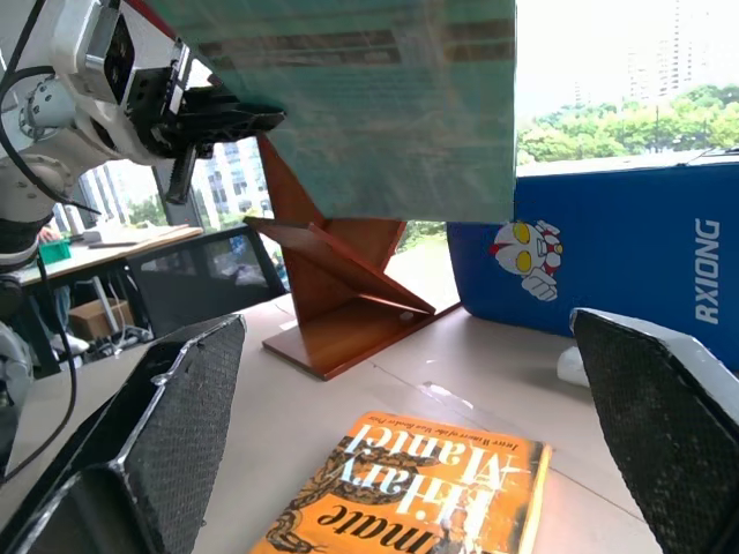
1. At what distance from the camera does the spot at <88, 434> appear? Tell me briefly.
The z-distance from the camera to the spot at <88, 434> is 0.060 metres.
2. At what distance from the camera does the spot at <685, 201> appear? Tell me briefly.
The z-distance from the camera to the spot at <685, 201> is 0.344 metres.
3. At what distance from the camera does the spot at <679, 196> appear? Tell me briefly.
The z-distance from the camera to the spot at <679, 196> is 0.346 metres.
4. At what distance from the camera does the spot at <266, 81> appear? Tell me briefly.
The z-distance from the camera to the spot at <266, 81> is 0.286 metres.
5. At what distance from the camera does the spot at <544, 329> appear? Tell me briefly.
The z-distance from the camera to the spot at <544, 329> is 0.488 metres.
